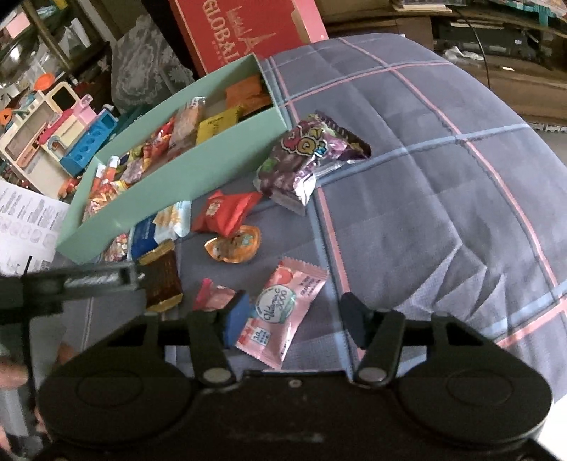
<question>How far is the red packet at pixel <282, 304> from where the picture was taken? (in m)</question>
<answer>0.171</answer>
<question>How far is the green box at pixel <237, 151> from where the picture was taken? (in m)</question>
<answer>0.248</answer>
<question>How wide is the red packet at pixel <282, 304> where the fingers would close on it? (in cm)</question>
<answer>3.4</answer>
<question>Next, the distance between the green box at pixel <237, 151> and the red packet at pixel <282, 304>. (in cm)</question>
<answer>15.8</answer>
